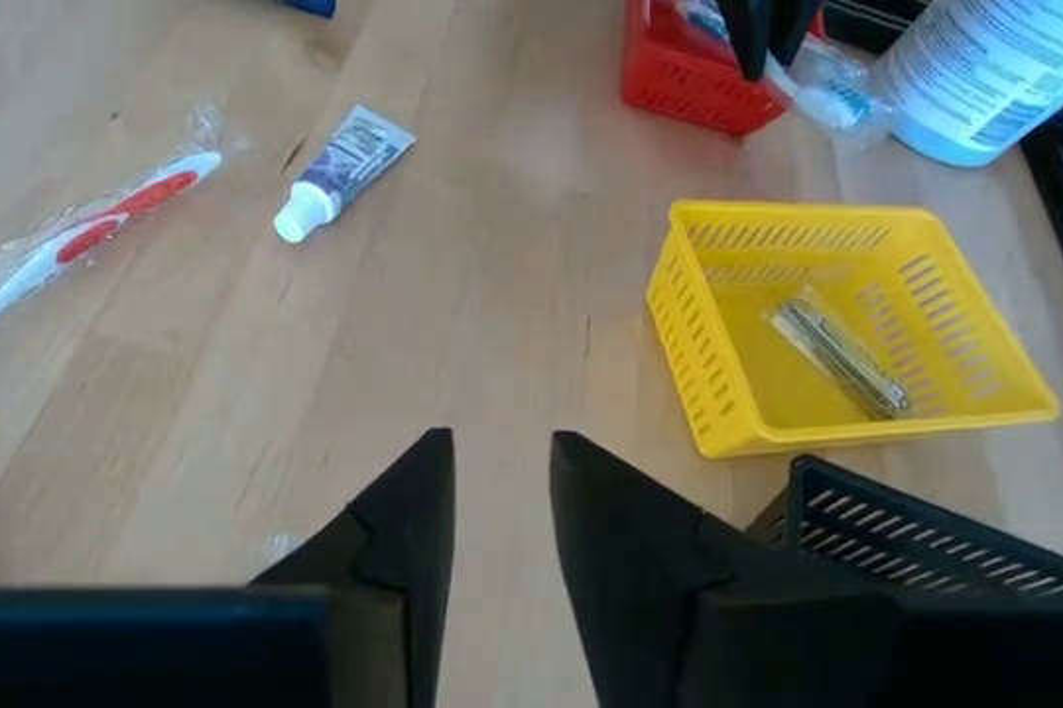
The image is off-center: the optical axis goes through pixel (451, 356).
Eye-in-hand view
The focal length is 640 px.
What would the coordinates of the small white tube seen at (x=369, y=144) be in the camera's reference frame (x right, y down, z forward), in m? (-0.040, -0.106, 0.326)
